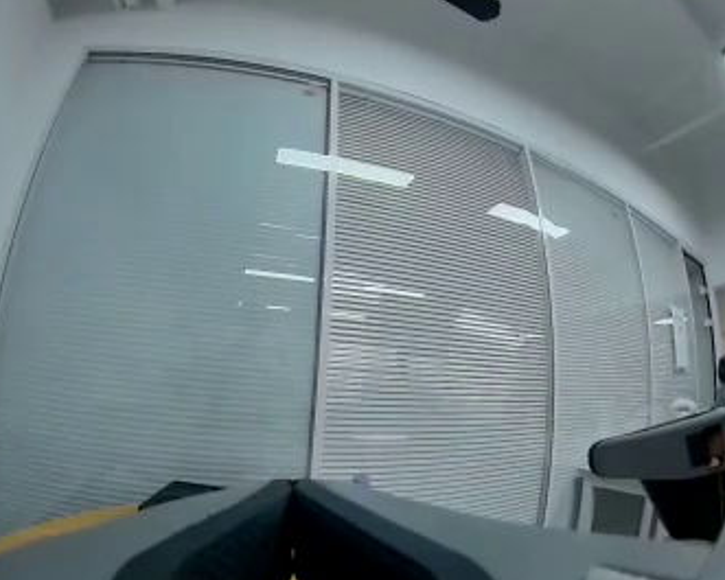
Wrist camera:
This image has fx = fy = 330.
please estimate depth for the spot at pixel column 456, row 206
Looks like 1507mm.
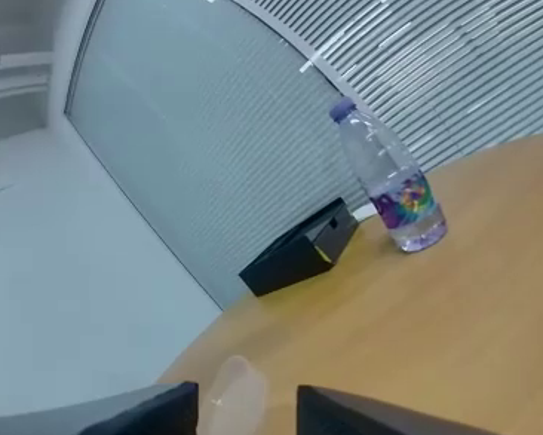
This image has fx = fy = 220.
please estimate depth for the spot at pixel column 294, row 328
Looks like 288mm.
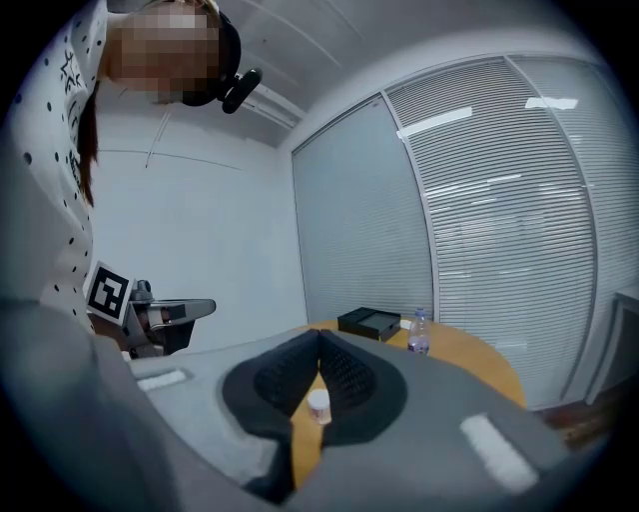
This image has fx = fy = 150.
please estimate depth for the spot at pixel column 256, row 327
Looks like 1257mm.
